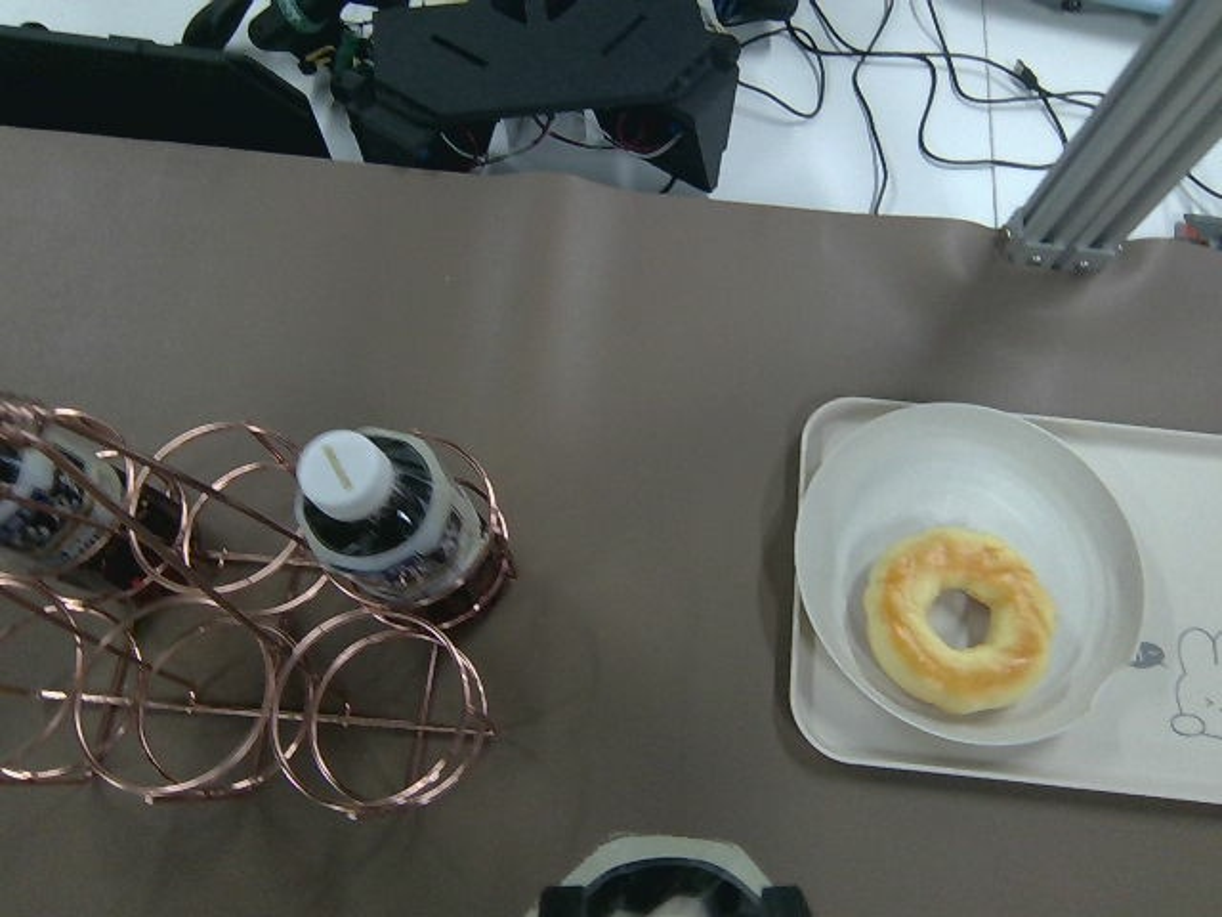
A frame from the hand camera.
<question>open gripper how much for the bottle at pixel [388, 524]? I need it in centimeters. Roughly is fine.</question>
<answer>About 6 cm.</answer>
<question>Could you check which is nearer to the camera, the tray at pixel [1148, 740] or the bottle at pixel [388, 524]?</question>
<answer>the bottle</answer>
